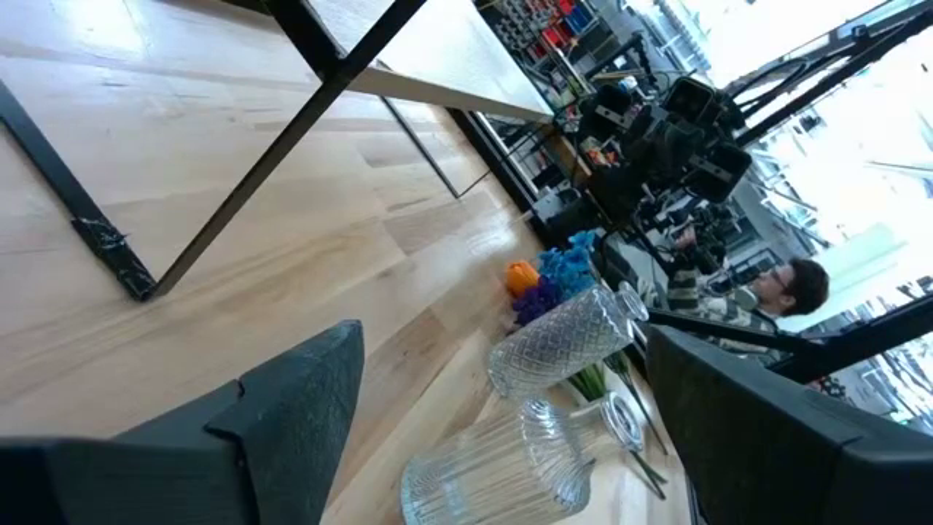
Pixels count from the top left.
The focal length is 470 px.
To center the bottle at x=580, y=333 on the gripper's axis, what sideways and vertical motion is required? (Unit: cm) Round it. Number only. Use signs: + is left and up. [-8, -13]
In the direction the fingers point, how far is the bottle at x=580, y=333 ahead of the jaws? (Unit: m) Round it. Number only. 0.25
